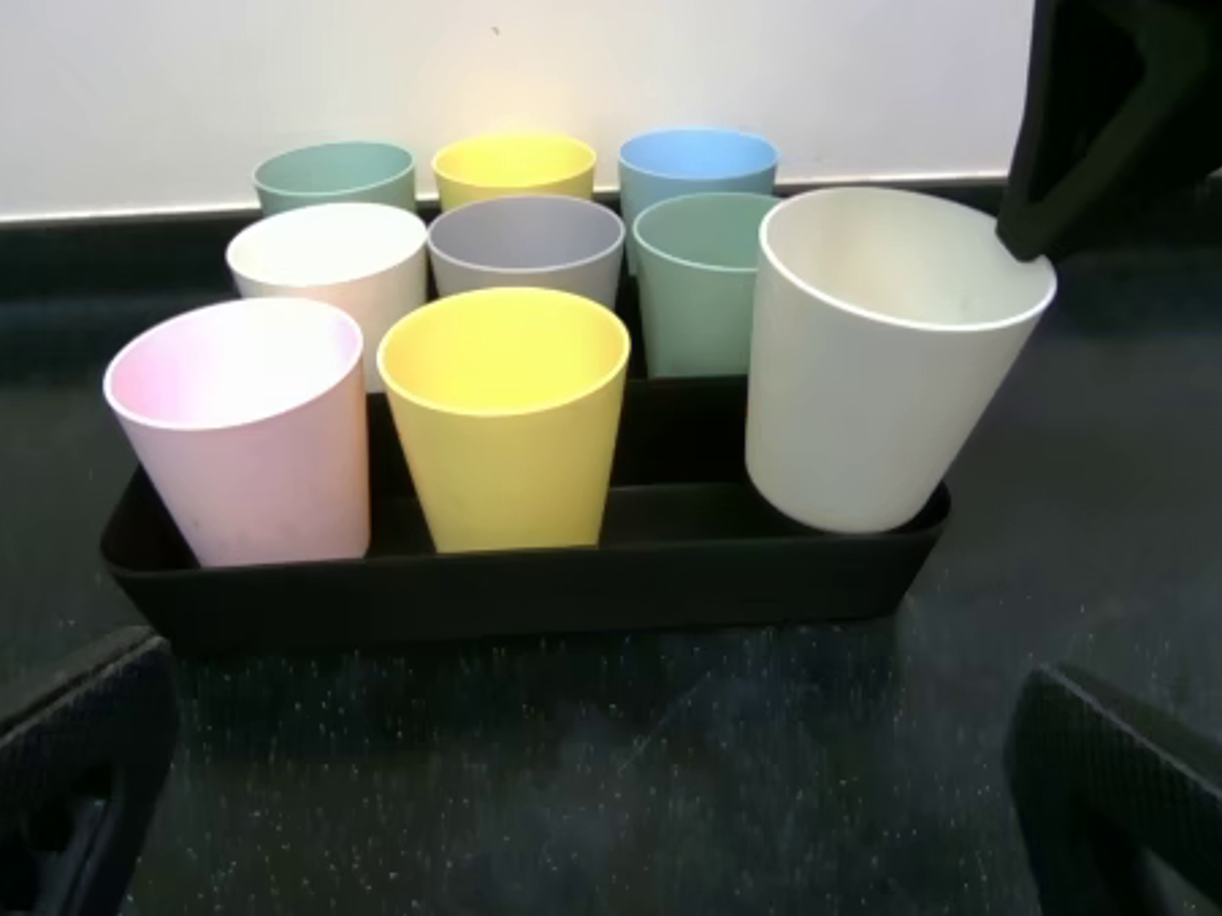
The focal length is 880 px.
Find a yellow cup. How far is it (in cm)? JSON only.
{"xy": [502, 359], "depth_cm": 30.2}
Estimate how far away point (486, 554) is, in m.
0.262
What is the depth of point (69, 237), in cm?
49.7
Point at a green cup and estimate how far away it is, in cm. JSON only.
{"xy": [694, 234], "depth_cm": 38.1}
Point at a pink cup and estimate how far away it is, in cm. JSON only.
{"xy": [231, 386], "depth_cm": 29.9}
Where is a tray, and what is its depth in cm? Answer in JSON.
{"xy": [708, 562], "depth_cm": 26.7}
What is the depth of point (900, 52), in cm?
46.9
